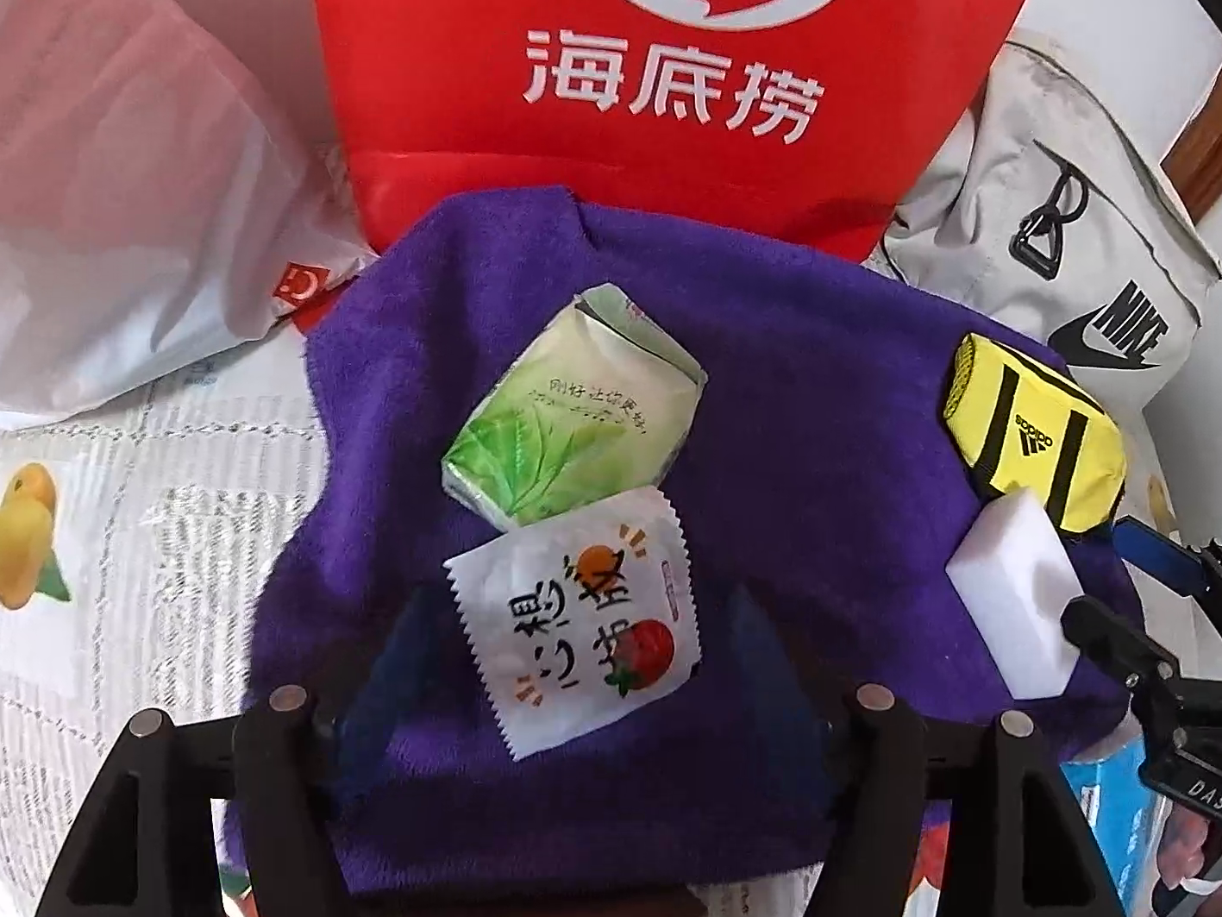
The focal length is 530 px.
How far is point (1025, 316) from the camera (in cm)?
20.1
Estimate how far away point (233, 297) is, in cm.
15.3
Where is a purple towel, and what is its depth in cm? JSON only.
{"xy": [806, 460], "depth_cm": 18.6}
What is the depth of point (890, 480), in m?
0.189
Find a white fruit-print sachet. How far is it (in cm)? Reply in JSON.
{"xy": [582, 624], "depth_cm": 12.8}
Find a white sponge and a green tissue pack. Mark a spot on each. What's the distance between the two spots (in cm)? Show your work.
White sponge: pixel (1018, 593), depth ≈ 14.5 cm
Green tissue pack: pixel (573, 412), depth ≈ 14.7 cm
Difference across the image ≈ 17.9 cm
Depth difference = 14.7 - 14.5 = 0.2 cm
Distance = √(difference across the image² + depth difference²) = √(17.9² + 0.2²) = 17.9 cm
